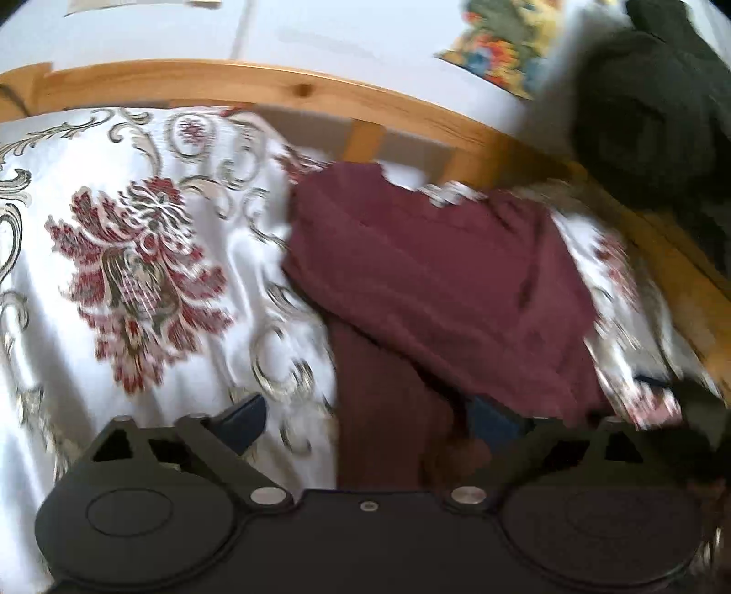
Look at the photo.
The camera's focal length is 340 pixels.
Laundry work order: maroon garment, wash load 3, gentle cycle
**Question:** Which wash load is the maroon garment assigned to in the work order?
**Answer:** Wash load 3

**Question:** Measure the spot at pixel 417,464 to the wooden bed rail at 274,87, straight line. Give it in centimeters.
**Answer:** 45.4

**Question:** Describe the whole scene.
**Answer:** A maroon garment lies on a shiny patterned cover, with a wooden rail running behind it. A dark, bulky item hangs at the upper right in front of a pale wall. The black gripper fills the bottom of the view.

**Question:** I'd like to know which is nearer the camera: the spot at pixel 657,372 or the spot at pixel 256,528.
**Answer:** spot at pixel 256,528

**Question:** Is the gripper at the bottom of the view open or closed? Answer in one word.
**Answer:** Open

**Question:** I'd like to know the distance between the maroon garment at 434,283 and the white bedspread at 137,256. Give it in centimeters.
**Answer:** 28.3

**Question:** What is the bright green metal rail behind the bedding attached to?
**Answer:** The rail behind the bedding is light brown wood, not bright green metal.

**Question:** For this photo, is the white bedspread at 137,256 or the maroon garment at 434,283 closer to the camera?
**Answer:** white bedspread

